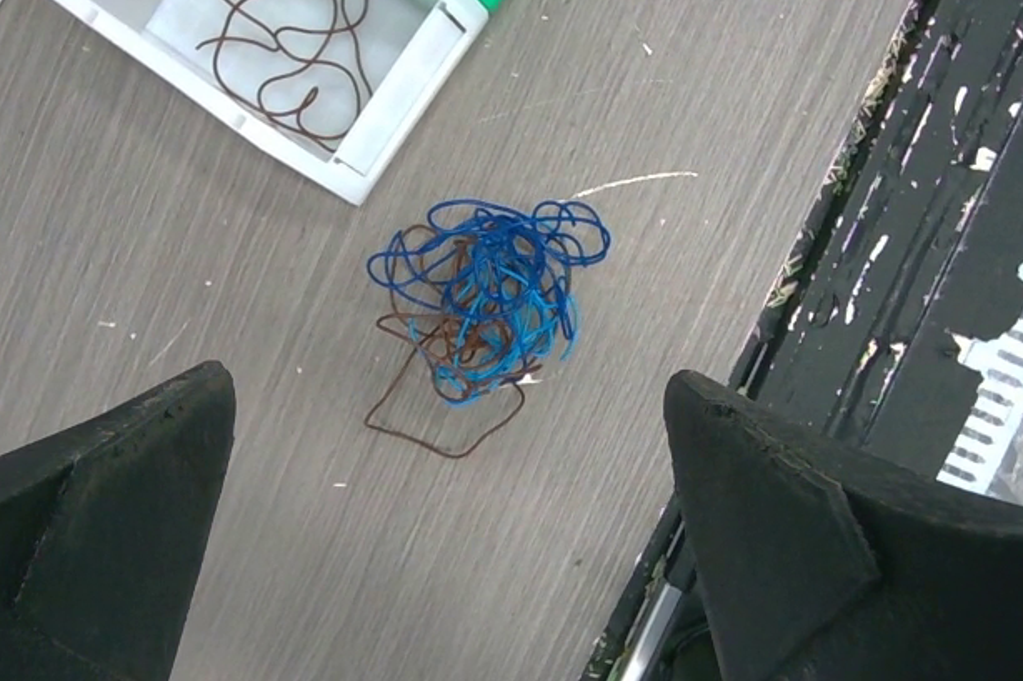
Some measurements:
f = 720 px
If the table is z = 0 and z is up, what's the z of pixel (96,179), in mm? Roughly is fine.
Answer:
It's 0 mm up.
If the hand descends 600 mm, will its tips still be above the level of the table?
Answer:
no
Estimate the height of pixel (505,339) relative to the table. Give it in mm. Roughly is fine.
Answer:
Its height is 34 mm.
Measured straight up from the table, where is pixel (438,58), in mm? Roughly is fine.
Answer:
Its height is 36 mm.
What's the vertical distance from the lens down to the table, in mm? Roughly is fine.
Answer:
The camera is at 397 mm.
